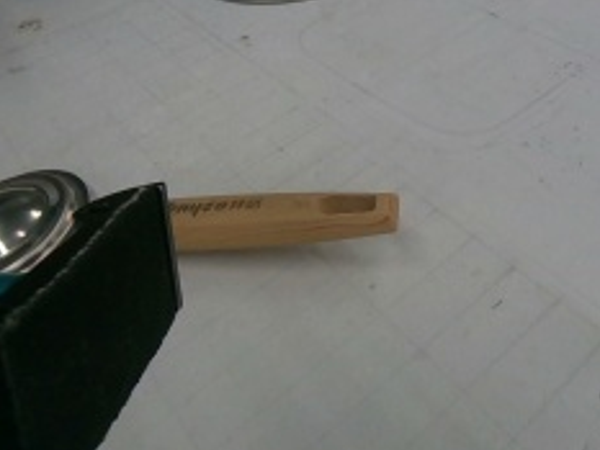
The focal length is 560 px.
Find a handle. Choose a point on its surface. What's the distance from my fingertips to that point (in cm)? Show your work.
Where the fingertips would meet: pixel (417, 214), depth ~ 11.2 cm
Handle: pixel (220, 222), depth ~ 20.3 cm
Ahead = object depth - fingertip depth = 20.3 - 11.2 = 9.1 cm
Right of the fingertips ~ -6.4 cm
Down from the fingertips ~ 0.8 cm
Total distance = sqrt(ahead**2 + right**2 + down**2) = sqrt(9.1**2 + (-6.4)**2 + 0.8**2) = 11.2 cm
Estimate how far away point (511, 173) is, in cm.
23.8
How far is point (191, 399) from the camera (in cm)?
18.0
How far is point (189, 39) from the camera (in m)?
0.337
